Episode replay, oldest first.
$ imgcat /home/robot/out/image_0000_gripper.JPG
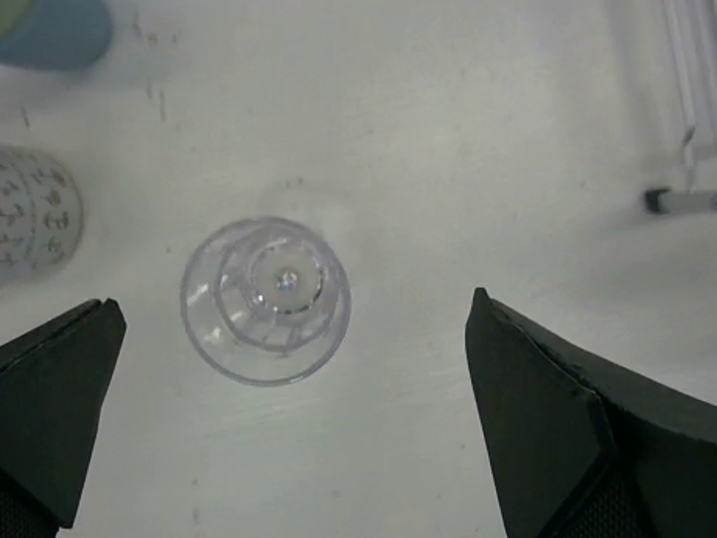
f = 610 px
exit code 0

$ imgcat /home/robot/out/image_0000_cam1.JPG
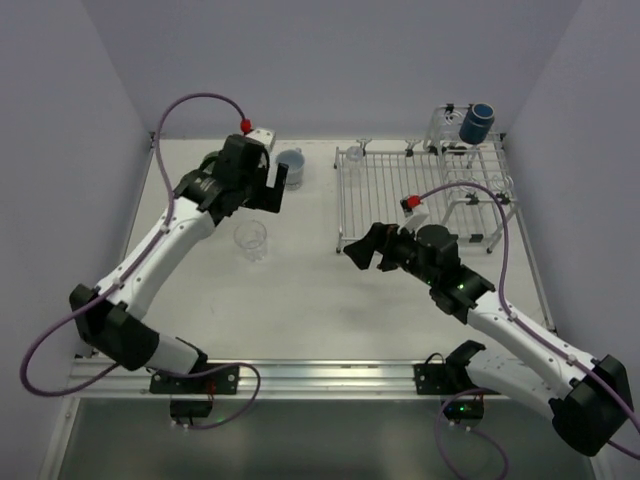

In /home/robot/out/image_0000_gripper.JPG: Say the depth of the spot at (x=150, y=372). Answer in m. 0.389
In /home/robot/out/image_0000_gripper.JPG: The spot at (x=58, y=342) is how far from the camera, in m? 0.114
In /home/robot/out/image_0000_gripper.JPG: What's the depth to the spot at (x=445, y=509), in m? 0.397
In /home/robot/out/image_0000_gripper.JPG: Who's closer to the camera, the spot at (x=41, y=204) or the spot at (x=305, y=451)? spot at (x=41, y=204)
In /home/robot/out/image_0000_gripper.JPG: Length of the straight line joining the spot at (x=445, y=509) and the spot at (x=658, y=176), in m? 0.244
